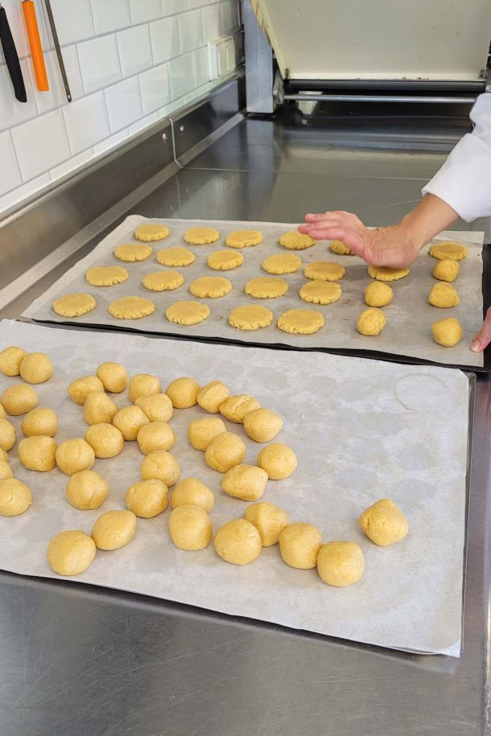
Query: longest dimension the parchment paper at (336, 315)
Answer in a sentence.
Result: Measured along its longest side, the parchment paper at (336, 315) is about 56 cm.
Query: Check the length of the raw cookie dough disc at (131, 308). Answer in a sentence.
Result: Along its longest axis, the raw cookie dough disc at (131, 308) measures 6 cm.
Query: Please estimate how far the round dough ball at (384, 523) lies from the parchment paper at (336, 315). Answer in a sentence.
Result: The straight-line distance between the round dough ball at (384, 523) and the parchment paper at (336, 315) is 40 cm.
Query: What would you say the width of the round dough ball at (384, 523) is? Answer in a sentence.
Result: The span of the round dough ball at (384, 523) from edge to edge is 4 cm.
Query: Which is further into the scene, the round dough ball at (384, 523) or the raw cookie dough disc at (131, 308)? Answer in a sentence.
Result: Of the pair the round dough ball at (384, 523) and the raw cookie dough disc at (131, 308), the one farther out is the raw cookie dough disc.
